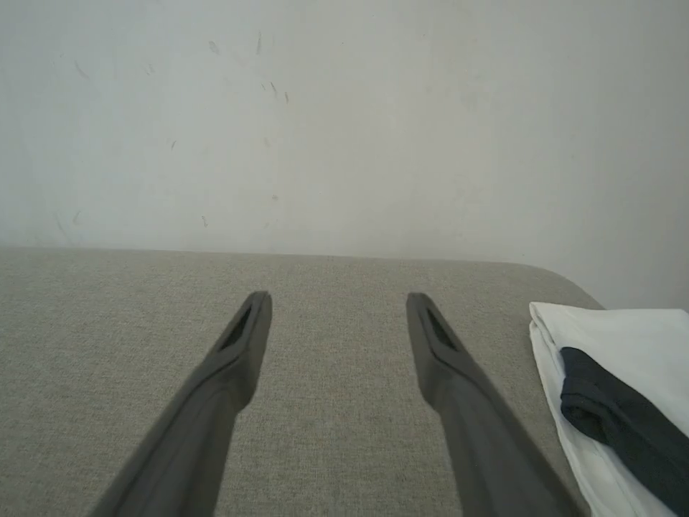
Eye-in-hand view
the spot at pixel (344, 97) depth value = 50.1 cm
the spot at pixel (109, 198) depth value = 57.7 cm
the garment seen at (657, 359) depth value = 26.8 cm
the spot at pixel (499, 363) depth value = 29.9 cm
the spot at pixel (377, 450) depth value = 22.0 cm
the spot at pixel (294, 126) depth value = 52.0 cm
